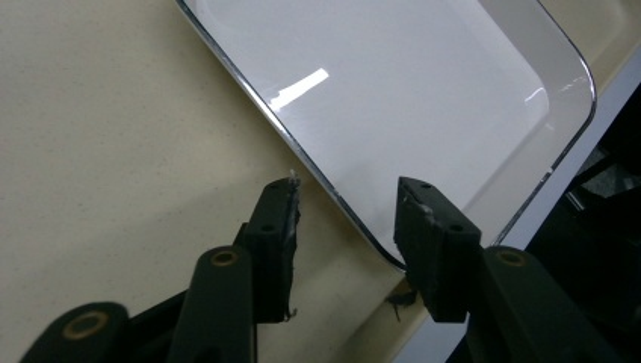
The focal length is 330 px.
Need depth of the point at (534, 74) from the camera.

176 millimeters

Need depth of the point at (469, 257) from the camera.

70 millimeters

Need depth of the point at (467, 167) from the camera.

146 millimeters

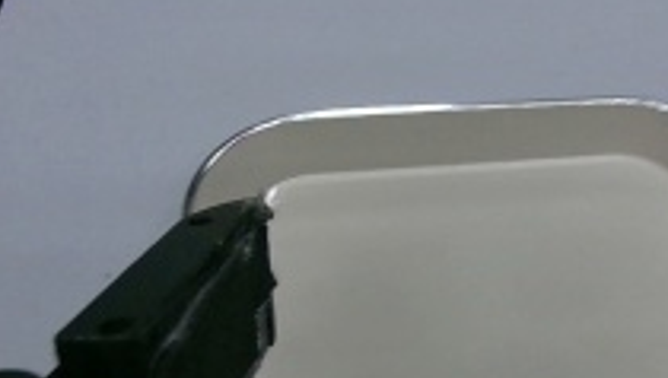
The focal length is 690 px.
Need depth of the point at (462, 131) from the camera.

205 millimeters

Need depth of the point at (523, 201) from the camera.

192 millimeters

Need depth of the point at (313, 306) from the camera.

175 millimeters

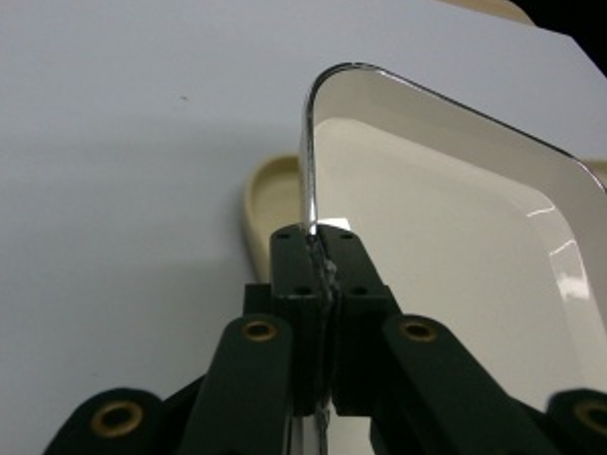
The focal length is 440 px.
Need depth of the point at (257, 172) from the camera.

201 millimeters

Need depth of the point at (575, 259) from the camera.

197 millimeters

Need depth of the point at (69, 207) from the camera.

160 millimeters

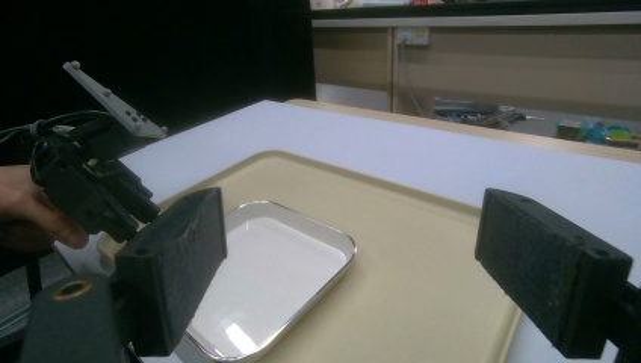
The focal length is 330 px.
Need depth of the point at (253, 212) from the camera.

384 millimeters

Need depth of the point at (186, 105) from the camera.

790 millimeters

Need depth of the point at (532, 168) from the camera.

416 millimeters

